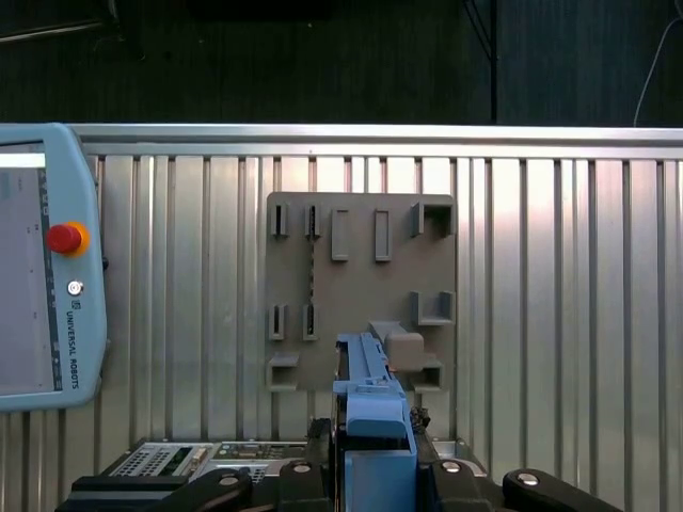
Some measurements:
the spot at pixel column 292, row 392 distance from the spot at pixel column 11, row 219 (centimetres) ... 34.6
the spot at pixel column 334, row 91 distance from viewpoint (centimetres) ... 129.4
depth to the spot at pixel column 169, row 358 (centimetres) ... 46.5
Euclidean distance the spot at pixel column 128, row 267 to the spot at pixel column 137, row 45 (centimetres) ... 110.9
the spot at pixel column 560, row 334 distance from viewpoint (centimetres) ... 47.2
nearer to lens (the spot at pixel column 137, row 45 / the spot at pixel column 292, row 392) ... spot at pixel column 292, row 392
